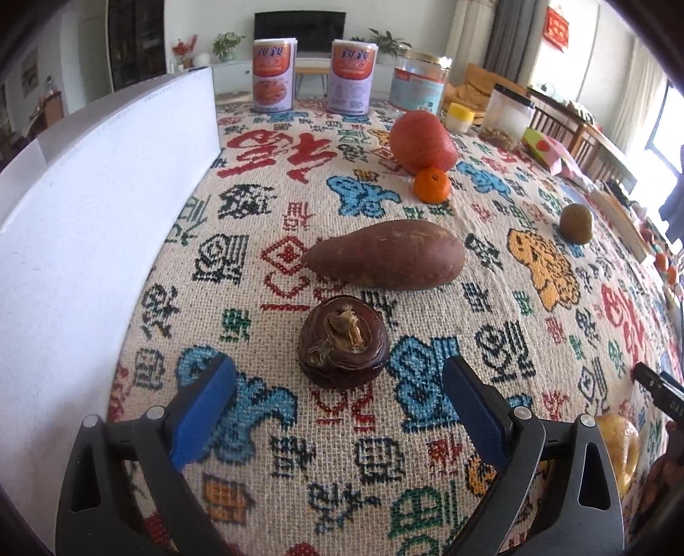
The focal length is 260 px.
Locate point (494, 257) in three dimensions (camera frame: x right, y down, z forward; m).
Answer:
(0.123, -0.020, 0.182)

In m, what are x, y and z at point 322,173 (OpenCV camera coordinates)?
(-0.014, -0.098, 0.222)

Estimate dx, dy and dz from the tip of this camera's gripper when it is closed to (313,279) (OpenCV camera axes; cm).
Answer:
(-1.4, -3.7, 2.1)

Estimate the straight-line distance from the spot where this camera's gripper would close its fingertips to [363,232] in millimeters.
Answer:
62

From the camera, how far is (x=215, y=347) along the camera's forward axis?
0.394 ft

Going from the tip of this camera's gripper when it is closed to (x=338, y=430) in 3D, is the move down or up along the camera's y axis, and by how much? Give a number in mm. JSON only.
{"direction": "down", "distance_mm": 30}

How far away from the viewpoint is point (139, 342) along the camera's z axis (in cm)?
11.4

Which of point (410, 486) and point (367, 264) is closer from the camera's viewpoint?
point (410, 486)

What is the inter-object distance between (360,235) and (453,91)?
2.231 meters

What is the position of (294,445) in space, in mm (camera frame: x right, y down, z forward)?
(-19, 70, 98)

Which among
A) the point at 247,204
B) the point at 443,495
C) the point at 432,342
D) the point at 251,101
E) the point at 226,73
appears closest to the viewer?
the point at 443,495

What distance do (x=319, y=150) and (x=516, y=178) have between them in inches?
10.86

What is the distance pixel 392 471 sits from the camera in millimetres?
94

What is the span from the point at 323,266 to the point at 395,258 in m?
0.037

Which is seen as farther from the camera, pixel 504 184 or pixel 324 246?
pixel 504 184

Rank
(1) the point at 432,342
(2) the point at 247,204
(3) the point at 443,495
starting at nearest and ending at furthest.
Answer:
1. (3) the point at 443,495
2. (1) the point at 432,342
3. (2) the point at 247,204

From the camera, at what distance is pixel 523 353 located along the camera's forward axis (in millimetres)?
132

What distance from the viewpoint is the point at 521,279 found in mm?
171

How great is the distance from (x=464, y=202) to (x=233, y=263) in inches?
8.11

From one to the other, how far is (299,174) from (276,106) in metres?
0.200

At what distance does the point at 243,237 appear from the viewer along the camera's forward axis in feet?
0.544

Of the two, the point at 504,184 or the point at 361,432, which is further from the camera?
the point at 504,184

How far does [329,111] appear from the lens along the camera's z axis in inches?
13.42

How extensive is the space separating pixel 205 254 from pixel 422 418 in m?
0.157

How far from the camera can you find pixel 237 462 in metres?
0.089

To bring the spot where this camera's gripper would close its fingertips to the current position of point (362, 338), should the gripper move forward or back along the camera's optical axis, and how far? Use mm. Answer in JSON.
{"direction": "back", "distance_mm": 21}

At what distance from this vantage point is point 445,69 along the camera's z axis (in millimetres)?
282
